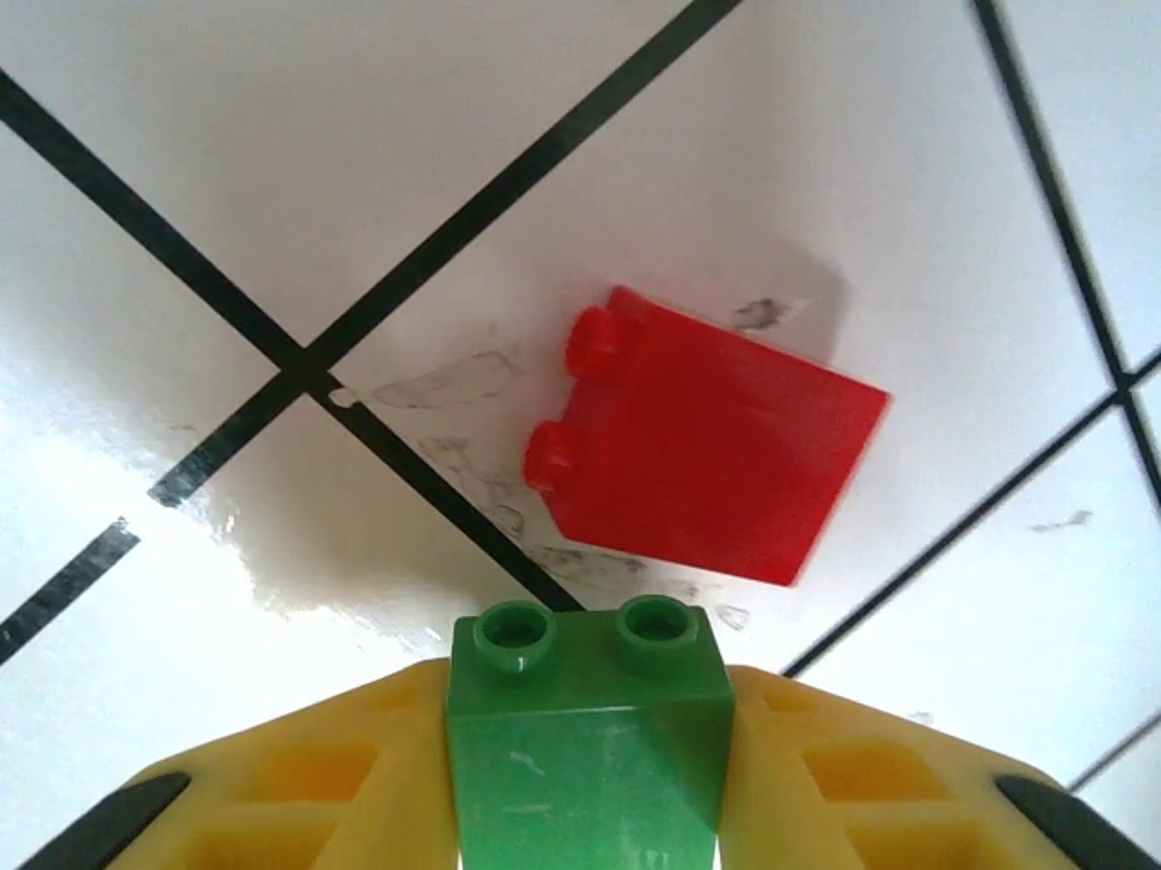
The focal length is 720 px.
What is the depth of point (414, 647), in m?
0.110
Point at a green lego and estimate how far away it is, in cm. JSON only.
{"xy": [585, 725], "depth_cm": 8.1}
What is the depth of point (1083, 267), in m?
0.118
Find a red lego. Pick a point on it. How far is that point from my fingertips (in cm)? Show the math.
Where the fingertips would meet: pixel (587, 700), depth ≈ 9.4 cm
Red lego: pixel (708, 444), depth ≈ 9.2 cm
Forward = object depth - fingertip depth = 9.2 - 9.4 = -0.2 cm
Right of the fingertips ≈ 1.5 cm
Down from the fingertips ≈ -3.3 cm
Straight-line distance = sqrt(forward^2 + right^2 + down^2) = sqrt((-0.2)^2 + 1.5^2 + (-3.3)^2) = 3.6 cm
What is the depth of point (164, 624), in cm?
9.7
